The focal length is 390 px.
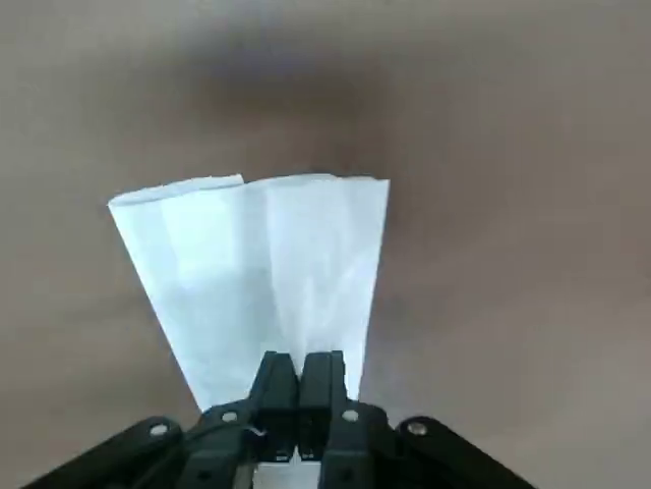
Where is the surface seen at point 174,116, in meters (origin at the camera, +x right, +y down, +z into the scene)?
(-0.055, -0.047, 0.138)

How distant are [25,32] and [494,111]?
0.160 meters

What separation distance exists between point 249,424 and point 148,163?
0.329 feet

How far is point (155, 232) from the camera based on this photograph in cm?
16.1

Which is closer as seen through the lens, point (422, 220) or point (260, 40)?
point (260, 40)

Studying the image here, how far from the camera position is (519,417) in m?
0.228

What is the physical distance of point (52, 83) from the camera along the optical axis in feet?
0.429

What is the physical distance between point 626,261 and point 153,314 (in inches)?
8.64

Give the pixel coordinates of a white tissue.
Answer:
(259,275)

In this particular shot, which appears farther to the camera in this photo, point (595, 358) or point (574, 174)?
point (595, 358)

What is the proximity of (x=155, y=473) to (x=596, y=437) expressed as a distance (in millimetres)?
266

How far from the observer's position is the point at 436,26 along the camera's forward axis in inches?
5.20

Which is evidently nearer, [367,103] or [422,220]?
[367,103]

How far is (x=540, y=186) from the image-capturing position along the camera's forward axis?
0.162 metres

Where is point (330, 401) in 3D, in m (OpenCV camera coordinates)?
(0.000, 0.043, 0.111)

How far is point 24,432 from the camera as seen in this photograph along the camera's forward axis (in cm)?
20.4

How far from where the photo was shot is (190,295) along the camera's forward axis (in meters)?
0.171

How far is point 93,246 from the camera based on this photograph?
15.9 centimetres
